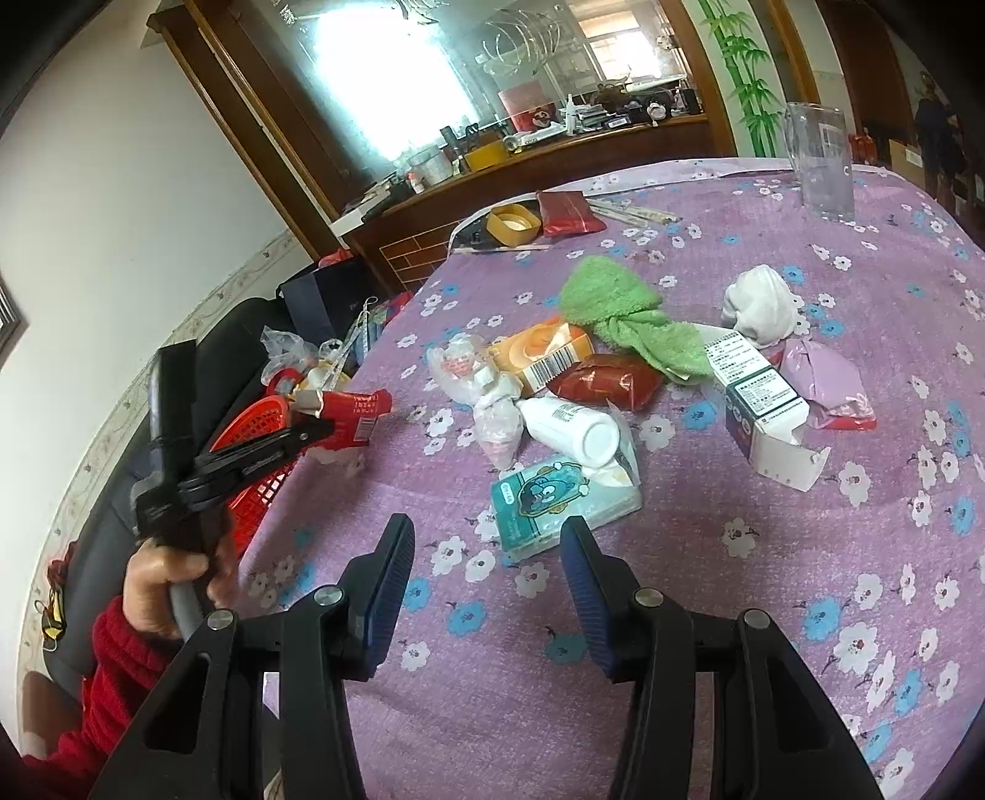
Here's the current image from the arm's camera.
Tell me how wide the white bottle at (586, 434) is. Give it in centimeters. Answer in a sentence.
The width across the white bottle at (586, 434) works out to 2.7 centimeters.

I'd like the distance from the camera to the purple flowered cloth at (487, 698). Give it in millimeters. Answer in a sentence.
The purple flowered cloth at (487, 698) sits 154 millimeters from the camera.

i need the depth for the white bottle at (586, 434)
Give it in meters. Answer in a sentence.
Along the camera's viewing axis, the white bottle at (586, 434) is 0.184 meters out.

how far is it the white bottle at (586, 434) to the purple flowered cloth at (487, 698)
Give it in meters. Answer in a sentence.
The white bottle at (586, 434) and the purple flowered cloth at (487, 698) sit about 0.145 meters from each other.

